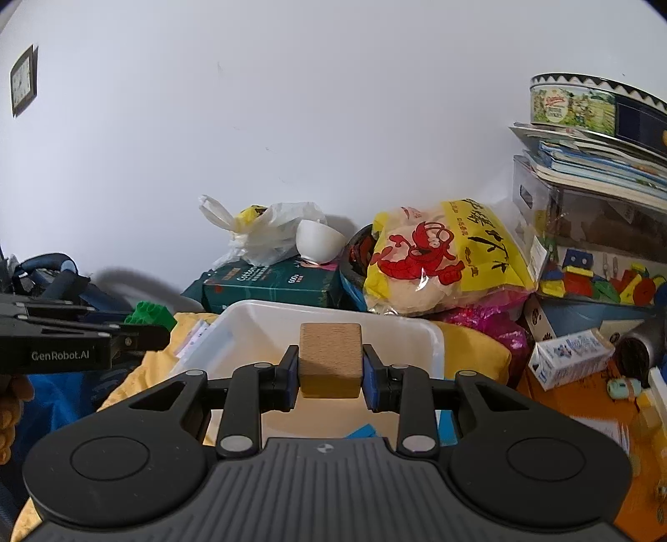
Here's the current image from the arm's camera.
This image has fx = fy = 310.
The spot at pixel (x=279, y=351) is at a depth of 394 mm.
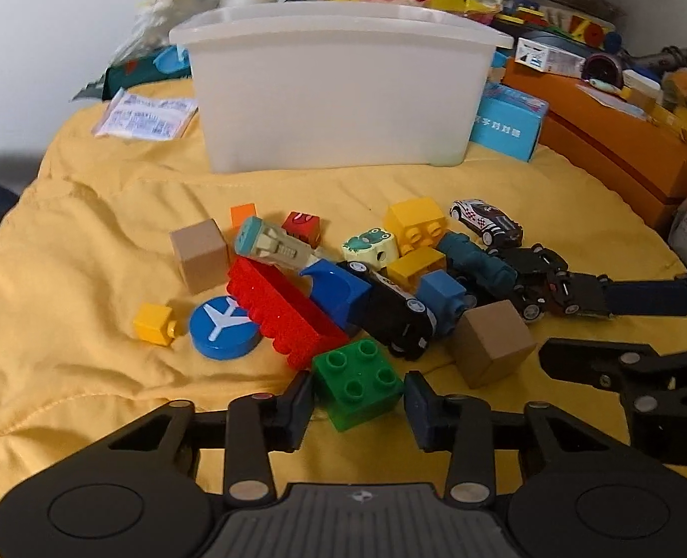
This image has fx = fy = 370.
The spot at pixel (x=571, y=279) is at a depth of 198 mm.
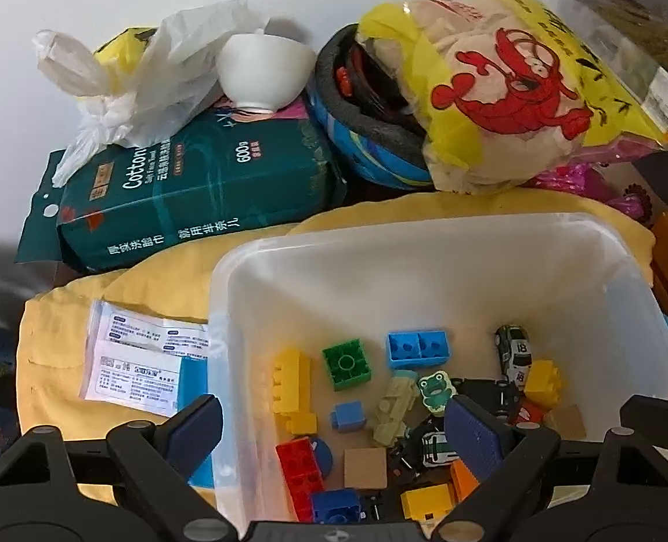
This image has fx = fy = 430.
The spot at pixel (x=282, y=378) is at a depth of 303 mm.
